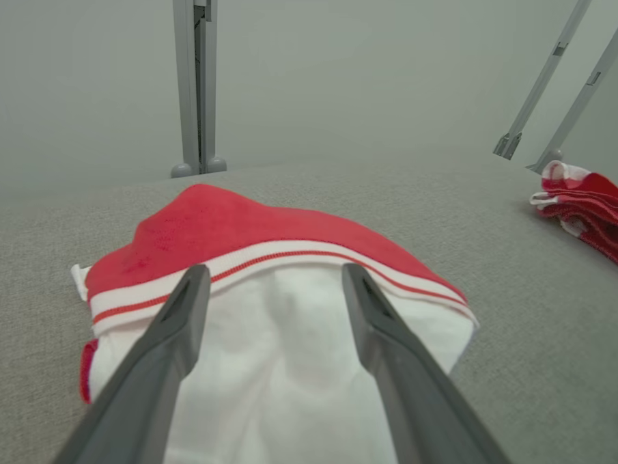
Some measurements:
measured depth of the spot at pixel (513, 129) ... 105.3 centimeters
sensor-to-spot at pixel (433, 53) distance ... 78.4 centimeters
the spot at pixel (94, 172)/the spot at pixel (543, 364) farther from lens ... The spot at pixel (94, 172)
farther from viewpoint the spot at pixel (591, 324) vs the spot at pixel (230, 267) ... The spot at pixel (591, 324)
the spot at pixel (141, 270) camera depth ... 12.5 centimeters
